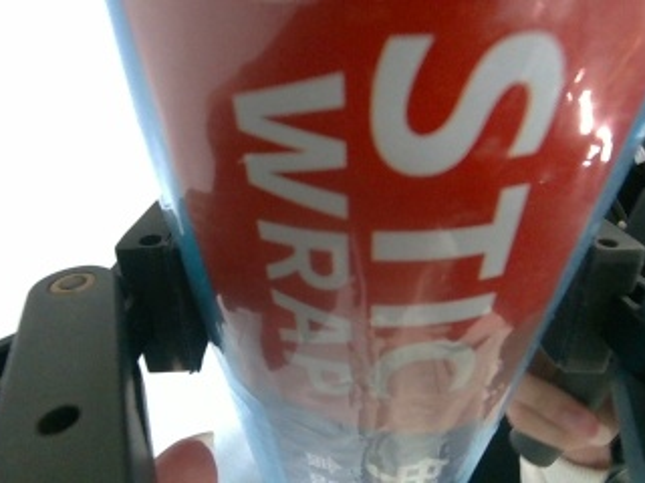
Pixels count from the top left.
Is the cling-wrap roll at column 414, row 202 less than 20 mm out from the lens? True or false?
false
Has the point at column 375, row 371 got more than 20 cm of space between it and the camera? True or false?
false
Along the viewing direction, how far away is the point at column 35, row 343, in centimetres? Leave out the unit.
6.4
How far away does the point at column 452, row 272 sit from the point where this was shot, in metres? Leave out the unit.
0.061
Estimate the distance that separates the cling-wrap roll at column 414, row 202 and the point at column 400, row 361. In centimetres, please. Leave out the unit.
3.0
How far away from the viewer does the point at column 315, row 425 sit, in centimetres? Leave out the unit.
8.5
